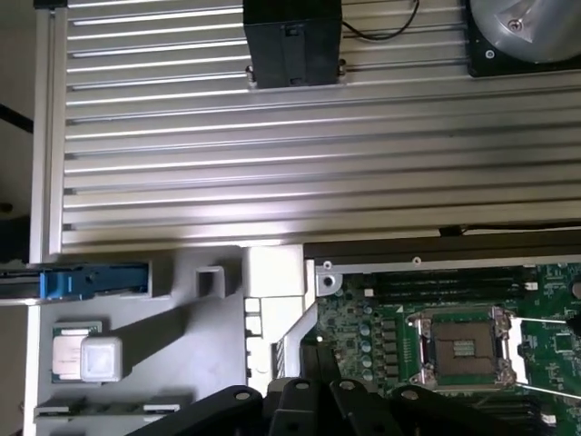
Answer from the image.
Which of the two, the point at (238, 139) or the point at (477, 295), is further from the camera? point at (238, 139)
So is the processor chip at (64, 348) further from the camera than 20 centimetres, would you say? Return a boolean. true
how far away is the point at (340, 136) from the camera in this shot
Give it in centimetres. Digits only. 38.2
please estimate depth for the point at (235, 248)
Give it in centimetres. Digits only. 37.6
